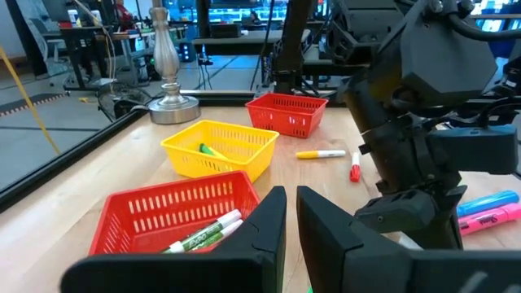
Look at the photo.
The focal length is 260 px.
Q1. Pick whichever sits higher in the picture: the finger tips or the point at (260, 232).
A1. the finger tips

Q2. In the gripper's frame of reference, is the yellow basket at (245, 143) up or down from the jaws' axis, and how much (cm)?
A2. down 9.1 cm

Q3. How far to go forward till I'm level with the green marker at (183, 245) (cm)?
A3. 12.6 cm

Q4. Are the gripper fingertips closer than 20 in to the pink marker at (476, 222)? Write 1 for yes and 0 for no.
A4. 1

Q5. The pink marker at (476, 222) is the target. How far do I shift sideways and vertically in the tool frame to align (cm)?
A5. right 23.3 cm / down 12.4 cm

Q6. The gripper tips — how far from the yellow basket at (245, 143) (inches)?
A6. 13.8 in

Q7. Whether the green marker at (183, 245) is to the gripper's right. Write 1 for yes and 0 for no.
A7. 0

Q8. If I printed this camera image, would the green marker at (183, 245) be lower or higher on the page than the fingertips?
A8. lower

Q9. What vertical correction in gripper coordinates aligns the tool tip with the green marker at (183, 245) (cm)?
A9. down 13.2 cm

